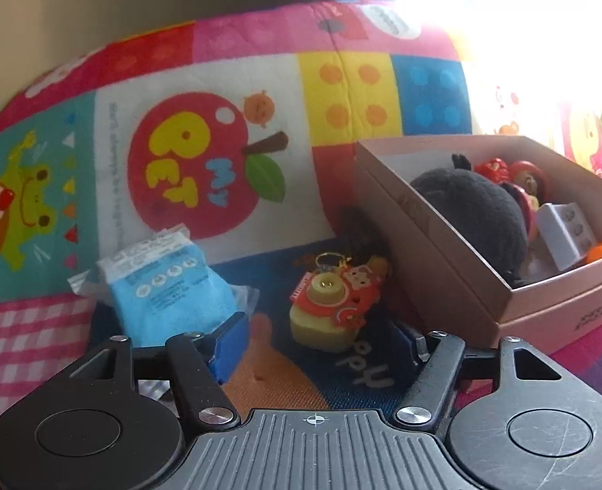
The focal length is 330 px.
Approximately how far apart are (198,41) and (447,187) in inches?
10.66

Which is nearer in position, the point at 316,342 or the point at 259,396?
the point at 259,396

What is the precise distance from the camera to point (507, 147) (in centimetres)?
28.3

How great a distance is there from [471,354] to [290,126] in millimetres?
248

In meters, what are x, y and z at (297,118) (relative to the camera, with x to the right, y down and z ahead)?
(-0.004, -0.113, 0.286)

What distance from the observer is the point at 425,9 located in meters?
0.348

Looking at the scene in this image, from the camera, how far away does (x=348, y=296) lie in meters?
0.182

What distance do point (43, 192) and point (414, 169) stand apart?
342 mm

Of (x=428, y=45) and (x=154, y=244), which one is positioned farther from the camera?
(x=428, y=45)

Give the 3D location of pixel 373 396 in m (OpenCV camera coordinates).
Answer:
(0.035, 0.075, 0.151)

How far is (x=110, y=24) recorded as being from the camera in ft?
2.532

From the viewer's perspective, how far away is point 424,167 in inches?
10.94

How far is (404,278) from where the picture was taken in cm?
20.6

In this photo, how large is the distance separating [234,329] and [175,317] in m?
0.051

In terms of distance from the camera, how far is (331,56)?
29.0 centimetres

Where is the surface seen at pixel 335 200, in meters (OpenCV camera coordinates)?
(0.031, -0.040, 0.296)

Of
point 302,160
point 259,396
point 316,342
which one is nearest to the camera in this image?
point 259,396

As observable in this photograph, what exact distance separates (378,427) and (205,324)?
0.122 m

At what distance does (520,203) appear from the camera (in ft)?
0.638

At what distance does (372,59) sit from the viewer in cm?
29.8

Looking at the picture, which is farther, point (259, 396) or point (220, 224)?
point (220, 224)

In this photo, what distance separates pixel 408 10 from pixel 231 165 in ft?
1.033

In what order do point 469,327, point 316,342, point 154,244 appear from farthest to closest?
point 154,244
point 316,342
point 469,327
